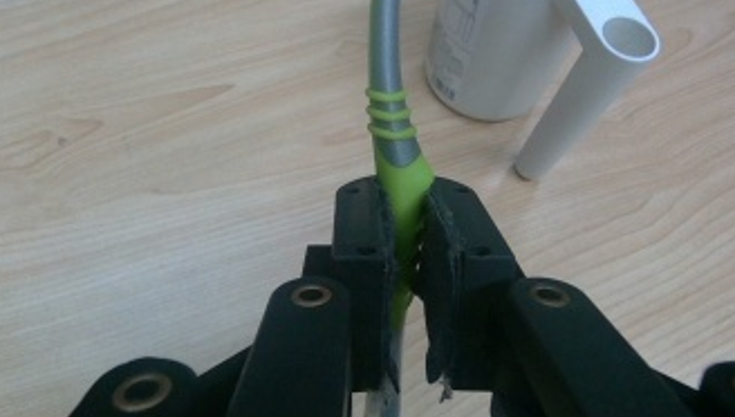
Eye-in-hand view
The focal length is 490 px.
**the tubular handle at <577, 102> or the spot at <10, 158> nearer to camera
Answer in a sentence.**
The tubular handle at <577, 102> is closer.

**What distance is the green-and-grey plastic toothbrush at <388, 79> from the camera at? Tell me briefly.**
Around 9.6 cm.

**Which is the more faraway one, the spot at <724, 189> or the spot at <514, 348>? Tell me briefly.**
Looks like the spot at <724, 189>.

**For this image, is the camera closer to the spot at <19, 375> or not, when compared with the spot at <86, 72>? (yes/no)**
Yes

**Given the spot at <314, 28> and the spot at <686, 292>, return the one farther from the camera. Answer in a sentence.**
The more distant is the spot at <314, 28>.

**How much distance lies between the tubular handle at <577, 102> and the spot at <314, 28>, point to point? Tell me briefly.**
Straight line: 16.2 cm.

